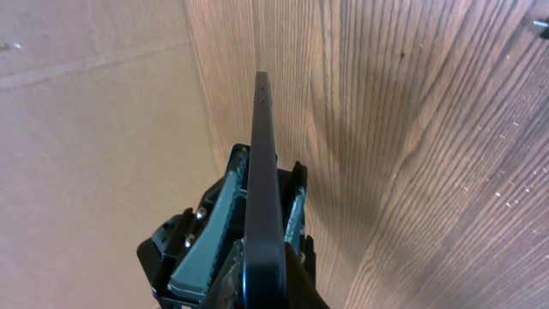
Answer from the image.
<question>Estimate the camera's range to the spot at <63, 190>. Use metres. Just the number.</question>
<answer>0.429</answer>
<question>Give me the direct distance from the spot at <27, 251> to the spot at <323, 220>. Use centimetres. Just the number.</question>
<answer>46.7</answer>
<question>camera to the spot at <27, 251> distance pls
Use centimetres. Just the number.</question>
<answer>43.3</answer>
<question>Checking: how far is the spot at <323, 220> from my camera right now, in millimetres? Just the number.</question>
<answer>433</answer>
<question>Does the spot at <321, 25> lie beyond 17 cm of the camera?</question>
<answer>Yes.</answer>
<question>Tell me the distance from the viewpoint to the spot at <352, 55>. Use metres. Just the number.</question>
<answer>0.265</answer>
